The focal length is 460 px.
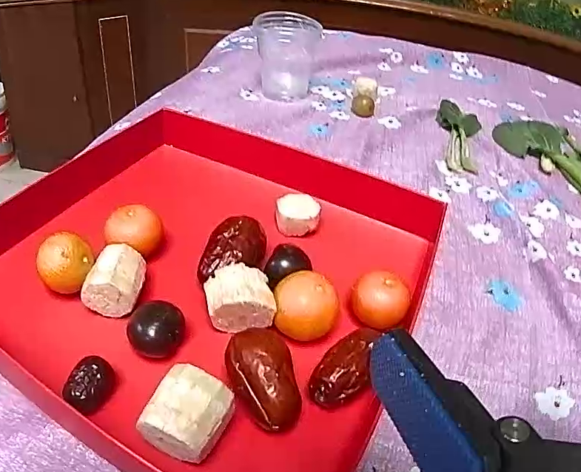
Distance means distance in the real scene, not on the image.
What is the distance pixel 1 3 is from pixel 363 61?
1.336 metres

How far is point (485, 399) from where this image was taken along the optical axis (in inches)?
8.45

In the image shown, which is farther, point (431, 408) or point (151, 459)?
point (151, 459)

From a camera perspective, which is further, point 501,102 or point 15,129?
point 15,129

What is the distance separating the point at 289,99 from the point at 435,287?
0.283m

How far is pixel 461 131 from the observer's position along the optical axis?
443mm

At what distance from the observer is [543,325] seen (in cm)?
25.7

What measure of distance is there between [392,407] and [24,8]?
5.357ft

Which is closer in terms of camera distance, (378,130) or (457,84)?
(378,130)

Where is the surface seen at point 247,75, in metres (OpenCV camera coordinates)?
(-0.047, -0.193, 0.522)

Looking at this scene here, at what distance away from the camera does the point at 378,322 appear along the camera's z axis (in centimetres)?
23.3

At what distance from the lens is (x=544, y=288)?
11.08 inches

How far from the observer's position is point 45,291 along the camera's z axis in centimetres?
22.4

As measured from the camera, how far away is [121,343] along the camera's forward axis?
211 millimetres

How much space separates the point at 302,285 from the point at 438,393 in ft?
0.450

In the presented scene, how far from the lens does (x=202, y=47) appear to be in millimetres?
1393

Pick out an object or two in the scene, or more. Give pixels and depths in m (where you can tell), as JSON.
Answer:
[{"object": "small green fruit", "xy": [363, 104], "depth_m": 0.459}, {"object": "clear plastic cup", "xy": [286, 58]}]

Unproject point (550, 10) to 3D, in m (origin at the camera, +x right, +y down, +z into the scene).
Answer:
(0.895, -0.675, 1.173)
